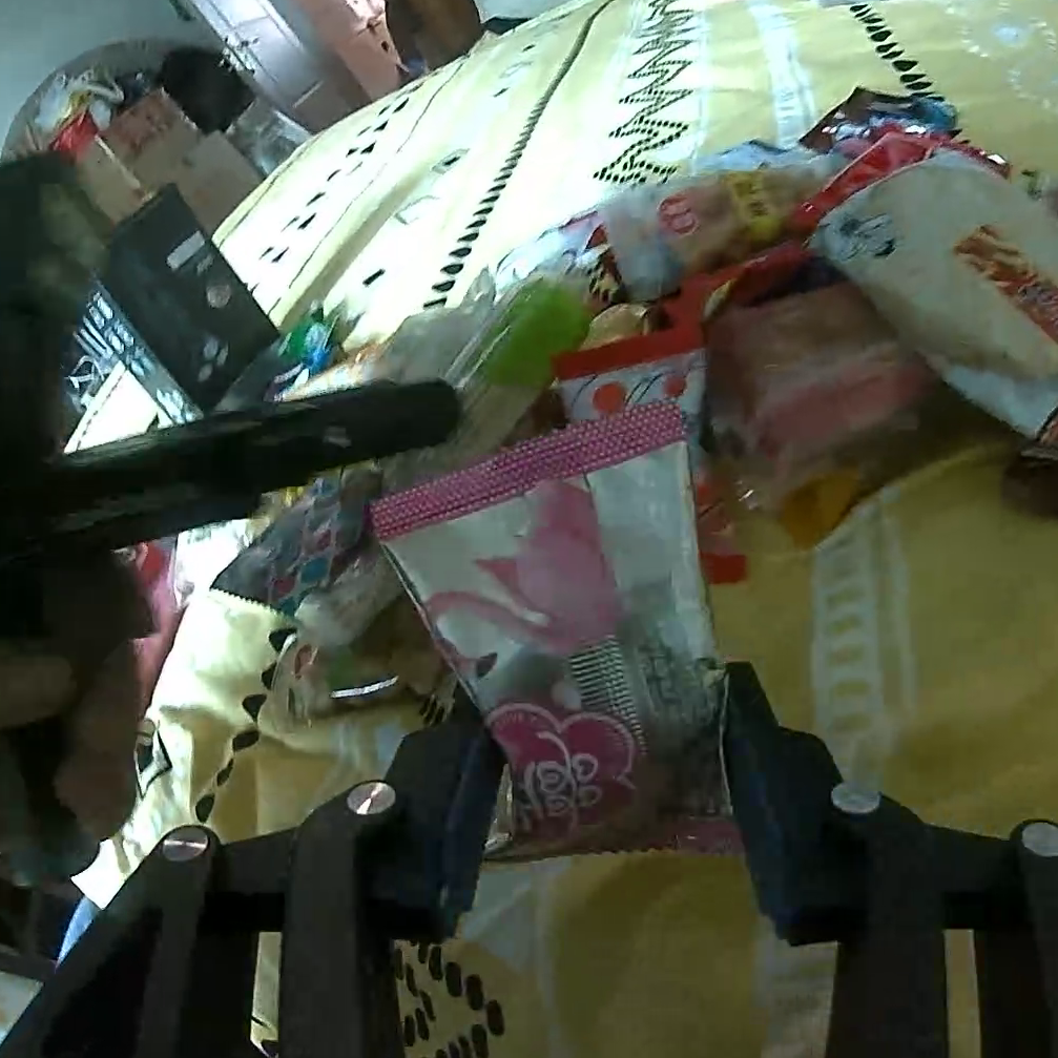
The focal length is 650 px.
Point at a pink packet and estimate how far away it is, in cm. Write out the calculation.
Location: (547, 565)
Opposite edges: (447, 659), (710, 623)
Apparent size = √((710 − 447)² + (659 − 623)²) = 265 px
True size ≈ 4.2 cm
Depth = focal length × true size / apparent size = 650 × 4.2 / 265 = 10.3 cm
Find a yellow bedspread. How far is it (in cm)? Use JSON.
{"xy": [617, 1016], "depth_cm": 12.0}
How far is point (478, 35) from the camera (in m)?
1.608
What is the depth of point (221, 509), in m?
0.103
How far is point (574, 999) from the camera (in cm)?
12.5
